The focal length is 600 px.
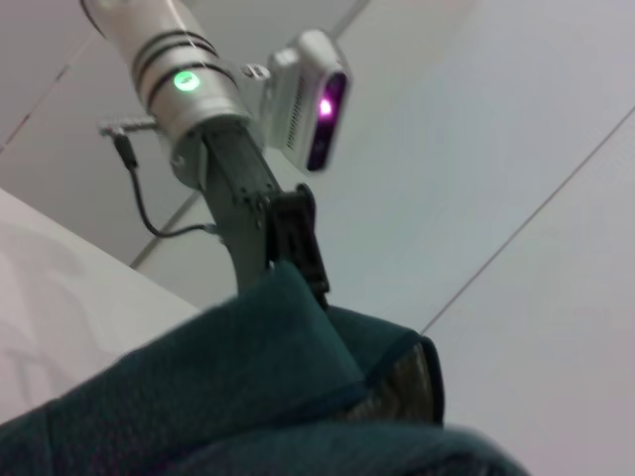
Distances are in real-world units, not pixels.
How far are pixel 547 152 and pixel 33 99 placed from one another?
1.037 meters

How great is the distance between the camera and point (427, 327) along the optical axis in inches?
24.77

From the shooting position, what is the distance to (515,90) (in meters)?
0.717

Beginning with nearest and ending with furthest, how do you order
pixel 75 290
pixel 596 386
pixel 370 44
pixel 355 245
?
pixel 596 386, pixel 75 290, pixel 355 245, pixel 370 44

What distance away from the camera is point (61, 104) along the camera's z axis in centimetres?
124.4

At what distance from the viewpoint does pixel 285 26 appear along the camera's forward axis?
129.2 centimetres

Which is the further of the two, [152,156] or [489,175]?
[152,156]

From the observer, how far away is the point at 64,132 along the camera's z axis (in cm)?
126.2

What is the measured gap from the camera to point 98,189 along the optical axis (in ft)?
4.314

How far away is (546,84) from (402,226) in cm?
22.8

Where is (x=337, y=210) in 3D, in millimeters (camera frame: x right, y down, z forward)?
(19, -42, 858)

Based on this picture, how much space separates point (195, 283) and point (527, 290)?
65.4 centimetres

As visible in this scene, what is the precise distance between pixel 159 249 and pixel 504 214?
0.835 meters

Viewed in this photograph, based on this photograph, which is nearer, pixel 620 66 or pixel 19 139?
pixel 620 66

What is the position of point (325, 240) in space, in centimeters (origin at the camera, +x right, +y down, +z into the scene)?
(0.2, 0.1, 84.0)

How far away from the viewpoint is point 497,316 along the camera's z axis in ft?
1.889

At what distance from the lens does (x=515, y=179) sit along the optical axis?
0.644m

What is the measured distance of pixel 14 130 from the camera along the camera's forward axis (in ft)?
4.063

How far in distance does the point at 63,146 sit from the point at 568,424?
113.2cm

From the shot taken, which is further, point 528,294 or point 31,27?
point 31,27

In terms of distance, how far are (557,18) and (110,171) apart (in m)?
0.951

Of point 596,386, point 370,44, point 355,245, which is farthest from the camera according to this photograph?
point 370,44

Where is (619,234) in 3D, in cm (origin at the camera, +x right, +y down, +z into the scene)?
(25.7, -0.5, 52.8)
